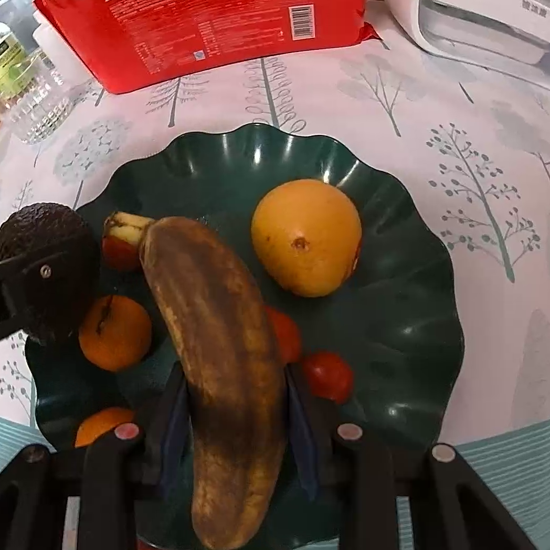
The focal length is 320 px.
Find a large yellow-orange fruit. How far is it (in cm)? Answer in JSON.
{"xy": [306, 237], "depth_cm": 12.7}
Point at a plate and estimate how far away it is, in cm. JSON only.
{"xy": [409, 335], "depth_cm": 13.6}
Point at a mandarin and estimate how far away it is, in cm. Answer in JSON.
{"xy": [114, 332], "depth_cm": 14.8}
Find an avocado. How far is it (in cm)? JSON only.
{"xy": [42, 235], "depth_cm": 13.0}
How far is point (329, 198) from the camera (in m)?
0.13
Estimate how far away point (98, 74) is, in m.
0.25
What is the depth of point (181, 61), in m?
0.25
